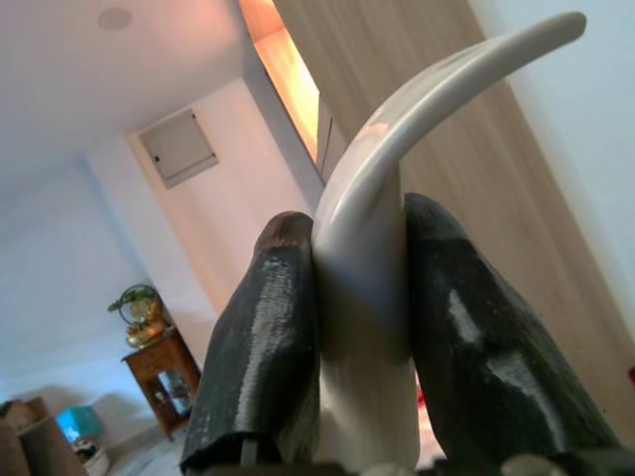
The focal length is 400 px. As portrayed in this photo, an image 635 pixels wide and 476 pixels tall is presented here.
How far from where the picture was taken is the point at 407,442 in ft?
0.285

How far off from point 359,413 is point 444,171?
1006mm

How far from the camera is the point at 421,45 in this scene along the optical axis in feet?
3.332

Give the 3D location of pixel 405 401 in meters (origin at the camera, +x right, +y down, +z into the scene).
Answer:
(0.018, 0.036, 0.084)

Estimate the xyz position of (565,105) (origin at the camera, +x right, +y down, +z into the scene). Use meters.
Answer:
(0.536, -0.271, 0.873)

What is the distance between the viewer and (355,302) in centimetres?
7.5

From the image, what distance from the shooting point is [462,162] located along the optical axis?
1.020m

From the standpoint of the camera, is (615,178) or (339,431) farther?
(615,178)

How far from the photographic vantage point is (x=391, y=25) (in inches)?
39.84

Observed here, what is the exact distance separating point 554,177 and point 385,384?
1.110m

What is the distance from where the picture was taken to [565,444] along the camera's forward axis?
0.257 ft

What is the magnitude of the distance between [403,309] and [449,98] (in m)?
0.039

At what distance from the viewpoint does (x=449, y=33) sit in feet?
3.331

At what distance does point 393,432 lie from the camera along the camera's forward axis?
8.5 cm

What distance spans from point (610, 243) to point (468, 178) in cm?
35.3

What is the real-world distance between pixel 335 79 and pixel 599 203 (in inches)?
26.99

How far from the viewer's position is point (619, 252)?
3.036 ft

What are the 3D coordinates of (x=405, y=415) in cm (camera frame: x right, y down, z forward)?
(1.8, 3.9, 8.5)

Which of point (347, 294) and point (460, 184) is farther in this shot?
point (460, 184)

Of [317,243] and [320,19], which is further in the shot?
[320,19]

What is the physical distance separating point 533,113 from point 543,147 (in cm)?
9.0
